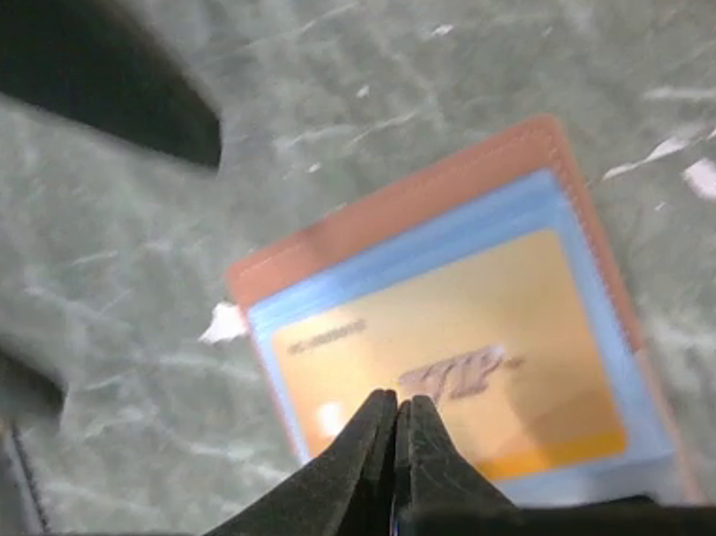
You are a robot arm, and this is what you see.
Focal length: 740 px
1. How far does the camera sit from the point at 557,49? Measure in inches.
6.7 in.
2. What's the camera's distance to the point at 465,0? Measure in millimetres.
182 mm.
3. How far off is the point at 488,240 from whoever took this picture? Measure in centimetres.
17.4 cm.
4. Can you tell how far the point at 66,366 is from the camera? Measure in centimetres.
26.8 cm.
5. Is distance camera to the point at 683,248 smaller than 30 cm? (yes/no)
Yes.
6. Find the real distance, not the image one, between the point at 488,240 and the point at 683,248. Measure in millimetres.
44 mm.
